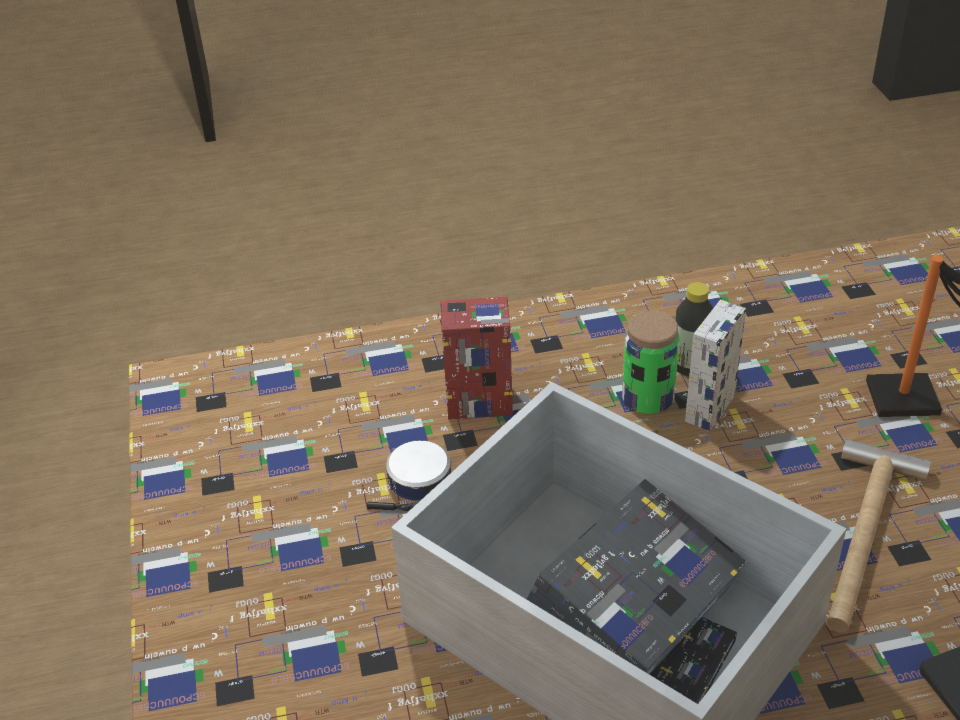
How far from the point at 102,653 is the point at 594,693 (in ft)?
4.632

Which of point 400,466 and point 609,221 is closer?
point 400,466

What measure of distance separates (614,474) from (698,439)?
203 mm

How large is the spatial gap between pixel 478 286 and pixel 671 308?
1.338 meters

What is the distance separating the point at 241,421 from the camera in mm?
1778

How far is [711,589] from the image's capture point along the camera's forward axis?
143.3 centimetres

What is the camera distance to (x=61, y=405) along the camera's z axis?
2.949 metres

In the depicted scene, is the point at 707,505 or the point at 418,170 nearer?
the point at 707,505

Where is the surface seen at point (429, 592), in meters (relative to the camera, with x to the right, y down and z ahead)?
(-0.057, 0.264, 1.419)

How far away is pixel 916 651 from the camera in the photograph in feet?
4.741

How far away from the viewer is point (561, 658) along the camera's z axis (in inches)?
51.45

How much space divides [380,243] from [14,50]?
180.2cm

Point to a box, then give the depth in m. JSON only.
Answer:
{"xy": [477, 357], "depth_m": 1.690}

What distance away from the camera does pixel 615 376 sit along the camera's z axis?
1.819 m

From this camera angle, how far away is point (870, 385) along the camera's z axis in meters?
1.767

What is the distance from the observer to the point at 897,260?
200.1cm

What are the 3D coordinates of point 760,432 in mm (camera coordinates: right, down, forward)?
(386, 100, 1722)

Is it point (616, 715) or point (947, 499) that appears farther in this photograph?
point (947, 499)
